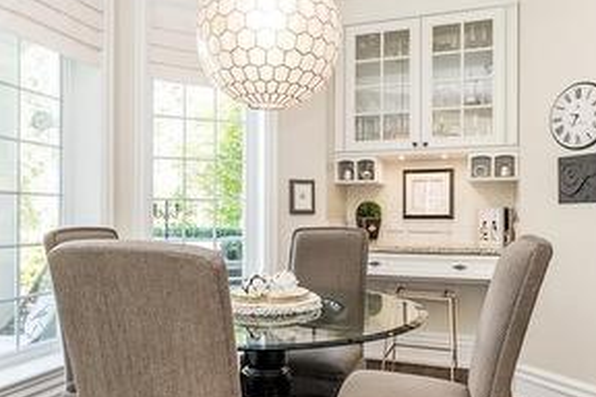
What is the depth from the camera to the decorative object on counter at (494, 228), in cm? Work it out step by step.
Edge pixels: (496, 207), (496, 250)
Actual size across the view ≈ 28.3 cm
Apparent size = 250 − 207 = 43 px
Focal length ≈ 540 px
Distance from the camera = focal length × actual size / apparent size = 540 × 28.3 / 43 = 355.4 cm
